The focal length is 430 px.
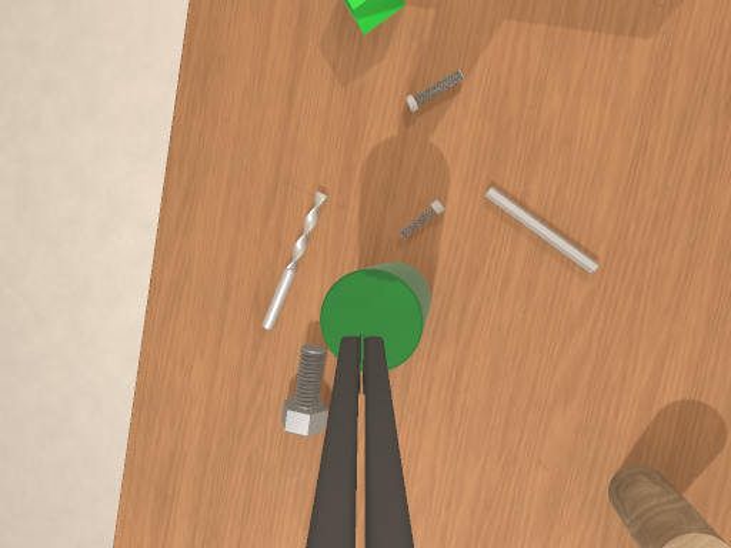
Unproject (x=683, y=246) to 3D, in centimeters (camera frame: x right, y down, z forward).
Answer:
(17.3, -1.5, 23.6)

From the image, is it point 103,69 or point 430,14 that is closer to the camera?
point 430,14

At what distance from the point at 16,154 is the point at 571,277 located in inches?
51.42

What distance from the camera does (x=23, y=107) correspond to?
104.9 cm

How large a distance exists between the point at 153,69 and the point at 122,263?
0.452m

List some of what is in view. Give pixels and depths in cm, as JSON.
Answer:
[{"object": "bolt", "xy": [423, 219], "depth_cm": 25.6}, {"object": "cylinder", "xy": [377, 310], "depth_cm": 18.8}]

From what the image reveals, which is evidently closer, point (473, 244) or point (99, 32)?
point (473, 244)

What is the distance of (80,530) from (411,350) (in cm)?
132.9

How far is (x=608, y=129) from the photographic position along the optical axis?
239 mm

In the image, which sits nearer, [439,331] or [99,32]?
[439,331]

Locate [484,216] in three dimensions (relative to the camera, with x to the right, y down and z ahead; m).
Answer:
(0.070, -0.034, 0.255)

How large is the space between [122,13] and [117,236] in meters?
0.506

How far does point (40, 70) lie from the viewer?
1.033 metres

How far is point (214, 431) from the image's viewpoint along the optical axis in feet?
0.978

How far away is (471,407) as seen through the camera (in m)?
0.263

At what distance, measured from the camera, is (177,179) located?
291 mm

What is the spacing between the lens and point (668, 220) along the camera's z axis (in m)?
0.236

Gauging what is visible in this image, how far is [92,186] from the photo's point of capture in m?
1.027
